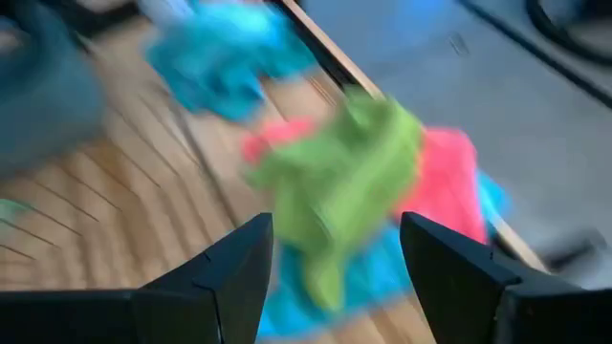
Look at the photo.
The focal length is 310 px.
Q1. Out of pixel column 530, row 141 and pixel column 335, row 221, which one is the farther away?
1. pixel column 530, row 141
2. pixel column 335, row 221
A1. 1. pixel column 530, row 141

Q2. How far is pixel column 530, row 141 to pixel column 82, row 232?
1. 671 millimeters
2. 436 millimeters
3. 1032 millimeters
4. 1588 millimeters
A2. 4. 1588 millimeters

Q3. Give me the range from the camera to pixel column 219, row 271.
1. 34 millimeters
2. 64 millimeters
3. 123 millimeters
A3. 2. 64 millimeters

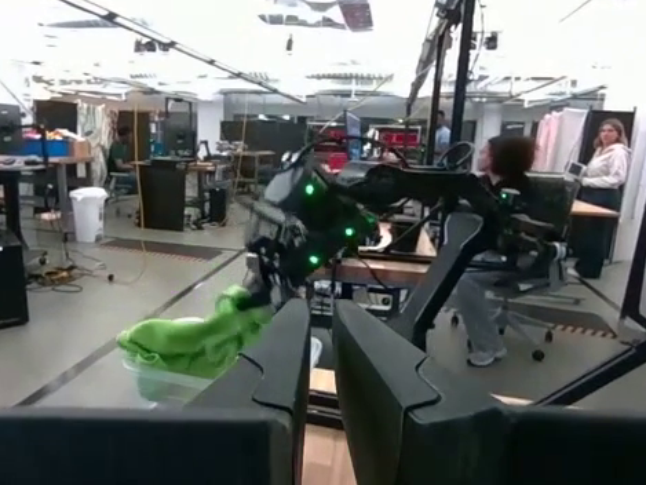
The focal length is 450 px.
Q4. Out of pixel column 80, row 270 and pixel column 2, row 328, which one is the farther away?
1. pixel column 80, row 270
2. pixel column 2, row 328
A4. 1. pixel column 80, row 270

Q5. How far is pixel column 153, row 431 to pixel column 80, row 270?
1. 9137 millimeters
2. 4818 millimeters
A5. 2. 4818 millimeters

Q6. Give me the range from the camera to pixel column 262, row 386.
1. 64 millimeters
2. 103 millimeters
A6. 1. 64 millimeters

